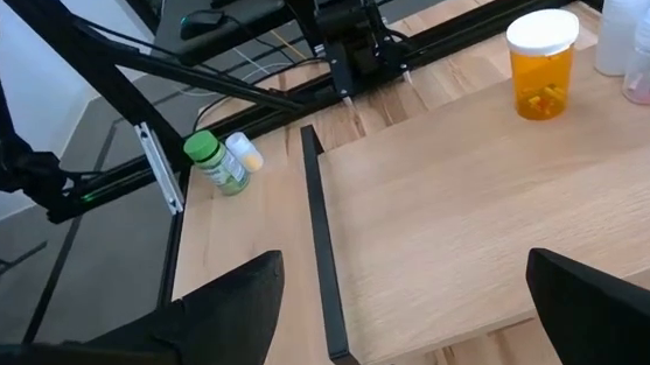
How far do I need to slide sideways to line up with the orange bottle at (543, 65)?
That's 102 mm right.
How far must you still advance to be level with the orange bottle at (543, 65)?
Looks like 173 mm.
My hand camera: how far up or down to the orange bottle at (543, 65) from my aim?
Should be 51 mm up.
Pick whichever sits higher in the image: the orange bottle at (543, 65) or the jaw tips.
In the image, the orange bottle at (543, 65) appears higher than the jaw tips.
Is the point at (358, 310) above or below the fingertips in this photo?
In the photo, the point at (358, 310) is below the fingertips.
